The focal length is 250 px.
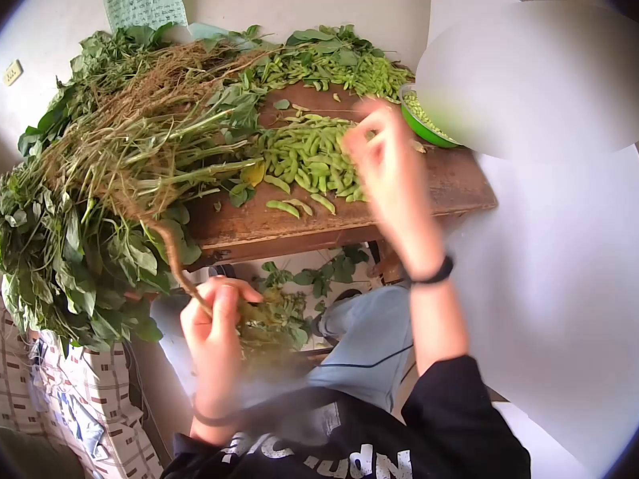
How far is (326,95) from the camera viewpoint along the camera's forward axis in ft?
1.71

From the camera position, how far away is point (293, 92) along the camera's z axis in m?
0.50

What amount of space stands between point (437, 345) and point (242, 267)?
0.98m

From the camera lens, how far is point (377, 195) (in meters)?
0.23

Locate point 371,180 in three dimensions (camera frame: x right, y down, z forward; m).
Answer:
(0.052, -0.060, 0.238)

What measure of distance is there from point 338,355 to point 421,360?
10.79 inches

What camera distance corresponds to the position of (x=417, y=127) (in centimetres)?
49.6

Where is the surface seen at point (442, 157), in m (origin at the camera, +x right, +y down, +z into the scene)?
(0.292, -0.193, 0.506)

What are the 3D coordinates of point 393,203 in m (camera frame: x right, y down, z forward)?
(0.072, -0.034, 0.229)

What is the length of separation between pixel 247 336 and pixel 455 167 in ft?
1.84

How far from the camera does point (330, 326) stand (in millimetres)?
928

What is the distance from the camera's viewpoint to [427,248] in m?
0.23

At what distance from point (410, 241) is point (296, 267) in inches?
38.53

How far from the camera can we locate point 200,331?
0.19 m

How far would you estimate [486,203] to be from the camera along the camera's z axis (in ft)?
1.61

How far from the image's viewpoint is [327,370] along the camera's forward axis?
1.689 feet

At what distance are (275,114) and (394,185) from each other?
360mm

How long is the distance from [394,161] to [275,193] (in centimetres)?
22.8
